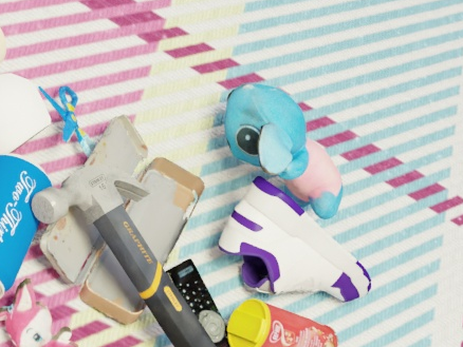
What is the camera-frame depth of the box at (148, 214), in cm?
110.6
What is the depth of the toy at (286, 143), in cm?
118.7
